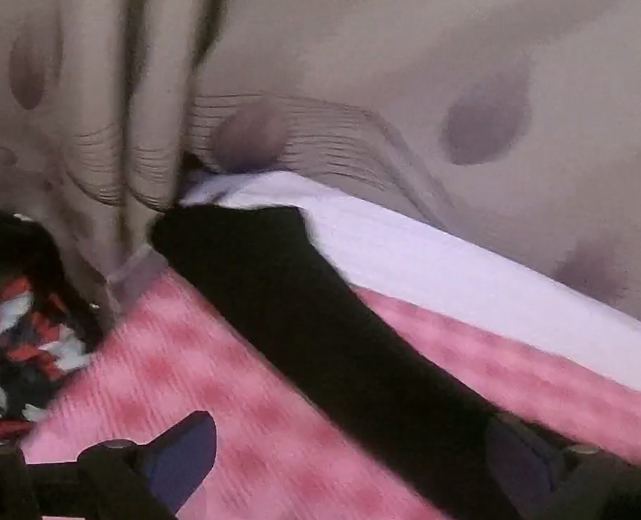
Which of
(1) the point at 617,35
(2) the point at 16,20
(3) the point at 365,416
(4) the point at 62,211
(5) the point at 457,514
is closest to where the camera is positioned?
(5) the point at 457,514

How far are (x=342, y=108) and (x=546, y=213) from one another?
0.584ft

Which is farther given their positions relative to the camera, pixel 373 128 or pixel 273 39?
pixel 373 128

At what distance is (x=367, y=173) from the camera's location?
40.7cm

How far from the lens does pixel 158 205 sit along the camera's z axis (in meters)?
0.375

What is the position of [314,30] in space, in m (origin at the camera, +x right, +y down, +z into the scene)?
(-0.005, -0.151, 0.326)

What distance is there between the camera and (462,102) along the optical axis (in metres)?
0.363

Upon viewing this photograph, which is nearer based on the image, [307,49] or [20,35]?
[307,49]

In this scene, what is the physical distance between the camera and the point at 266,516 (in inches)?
7.17

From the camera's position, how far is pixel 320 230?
34.7 centimetres

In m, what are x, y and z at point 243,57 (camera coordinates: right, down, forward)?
(-0.052, -0.135, 0.334)

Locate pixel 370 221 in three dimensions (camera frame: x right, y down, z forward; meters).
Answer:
(0.035, -0.027, 0.372)

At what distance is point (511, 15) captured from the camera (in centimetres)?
31.5

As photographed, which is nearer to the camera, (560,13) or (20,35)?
(560,13)

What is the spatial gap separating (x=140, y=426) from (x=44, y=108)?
0.361 meters

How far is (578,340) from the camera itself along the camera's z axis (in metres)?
0.321

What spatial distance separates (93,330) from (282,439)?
0.408 metres

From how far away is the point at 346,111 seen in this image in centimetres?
37.5

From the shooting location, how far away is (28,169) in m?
0.486

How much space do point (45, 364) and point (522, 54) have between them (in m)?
0.529

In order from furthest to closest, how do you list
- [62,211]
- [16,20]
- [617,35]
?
[62,211], [16,20], [617,35]

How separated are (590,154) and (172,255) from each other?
0.301m

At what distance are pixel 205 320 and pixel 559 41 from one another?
0.291 m
